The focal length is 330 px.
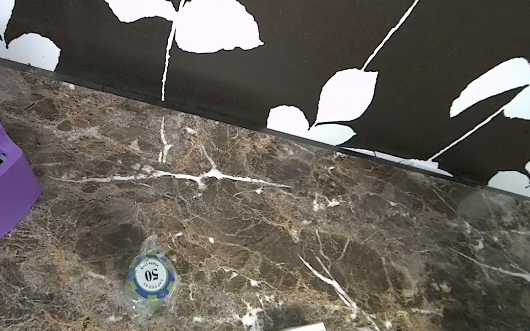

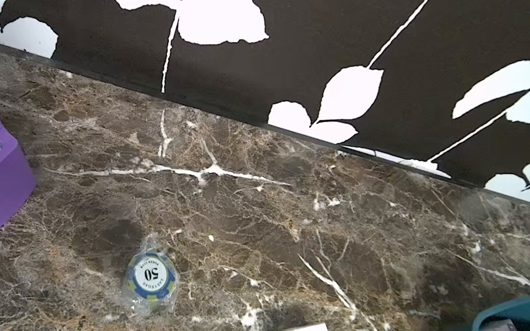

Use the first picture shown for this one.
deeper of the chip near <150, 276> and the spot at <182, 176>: spot at <182, 176>
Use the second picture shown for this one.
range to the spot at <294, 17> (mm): 398
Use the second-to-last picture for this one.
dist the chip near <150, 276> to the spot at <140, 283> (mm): 11
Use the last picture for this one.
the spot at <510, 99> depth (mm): 518
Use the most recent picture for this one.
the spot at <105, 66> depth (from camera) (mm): 411
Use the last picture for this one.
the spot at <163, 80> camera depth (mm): 442
